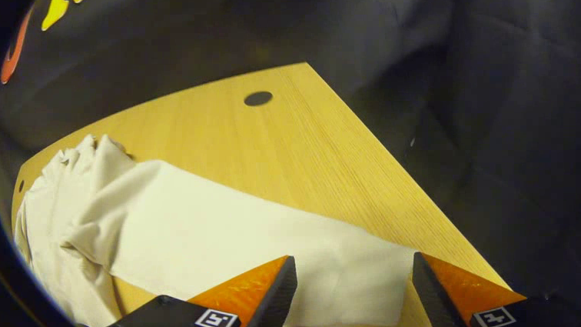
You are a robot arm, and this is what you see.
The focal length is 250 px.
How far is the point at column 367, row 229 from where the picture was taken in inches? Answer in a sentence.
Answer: The estimated depth of the point at column 367, row 229 from the camera is 9.0 in.
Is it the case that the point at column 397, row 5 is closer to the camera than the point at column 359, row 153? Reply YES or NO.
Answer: NO
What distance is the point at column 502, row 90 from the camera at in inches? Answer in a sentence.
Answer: The distance between the lens and the point at column 502, row 90 is 13.6 in.
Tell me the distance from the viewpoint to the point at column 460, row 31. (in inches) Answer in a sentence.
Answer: The distance between the lens and the point at column 460, row 31 is 15.7 in.
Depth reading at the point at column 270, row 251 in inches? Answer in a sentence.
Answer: The depth at the point at column 270, row 251 is 8.9 in.
